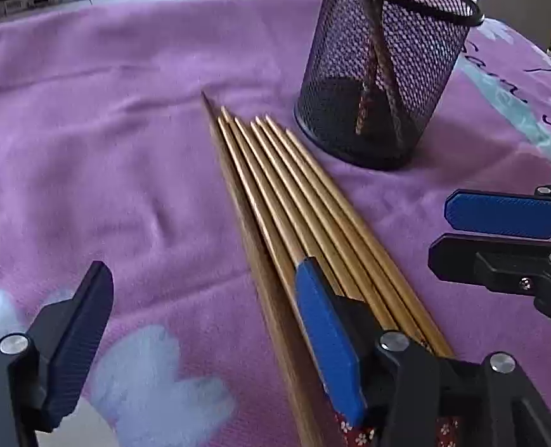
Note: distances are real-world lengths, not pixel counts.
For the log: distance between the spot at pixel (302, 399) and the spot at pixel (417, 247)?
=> 9.3 centimeters
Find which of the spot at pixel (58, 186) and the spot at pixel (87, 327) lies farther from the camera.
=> The spot at pixel (58, 186)
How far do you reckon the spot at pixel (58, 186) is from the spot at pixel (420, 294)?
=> 17.2 centimeters
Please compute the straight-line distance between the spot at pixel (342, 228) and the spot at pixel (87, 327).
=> 11.9 centimeters
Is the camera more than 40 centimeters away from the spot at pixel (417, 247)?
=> Nope
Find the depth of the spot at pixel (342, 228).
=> 17.7 centimeters
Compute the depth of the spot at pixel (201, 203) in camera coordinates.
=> 17.2 centimeters
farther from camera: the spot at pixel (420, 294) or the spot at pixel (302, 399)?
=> The spot at pixel (420, 294)
